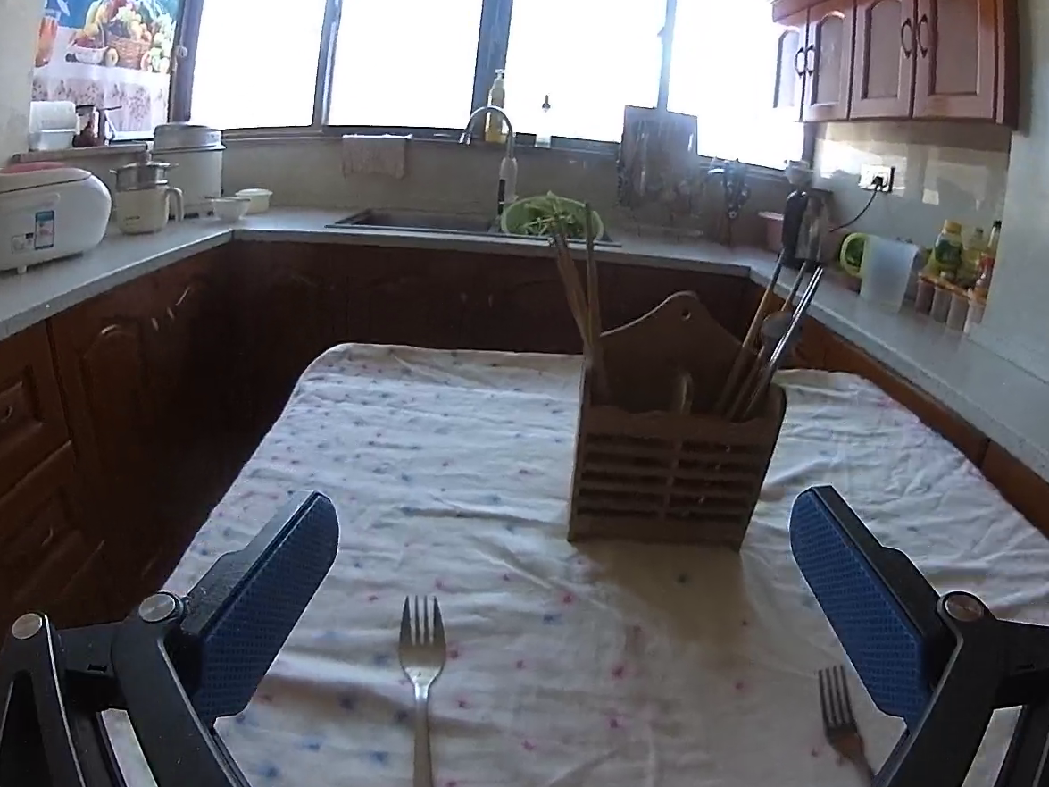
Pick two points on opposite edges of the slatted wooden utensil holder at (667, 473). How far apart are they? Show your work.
Physical span ~ 19.3 cm
Opposite edges: (669, 543), (693, 294)
Span in the image = sqrt((693 - 669)**2 + (543 - 294)**2) = 250 px
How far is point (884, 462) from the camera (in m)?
0.540
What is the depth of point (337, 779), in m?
0.184
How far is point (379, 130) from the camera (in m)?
1.915
